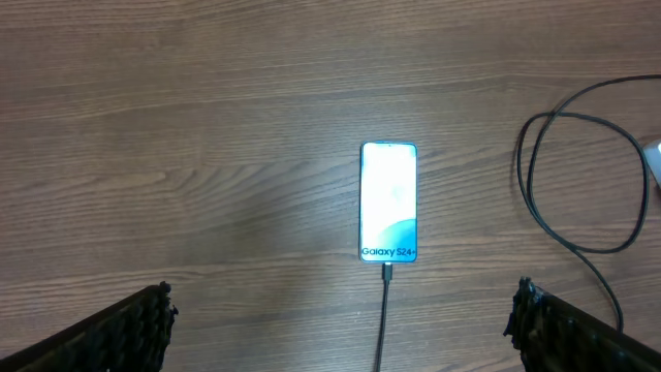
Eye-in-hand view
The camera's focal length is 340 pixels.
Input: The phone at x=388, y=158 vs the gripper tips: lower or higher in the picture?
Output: The phone at x=388, y=158 is higher in the picture.
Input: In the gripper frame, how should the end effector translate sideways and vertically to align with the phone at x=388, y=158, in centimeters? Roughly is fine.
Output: The gripper should go 8 centimeters right and 9 centimeters down.
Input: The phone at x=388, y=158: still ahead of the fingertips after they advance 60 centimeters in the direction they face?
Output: No
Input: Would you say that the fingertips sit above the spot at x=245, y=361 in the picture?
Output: Yes.
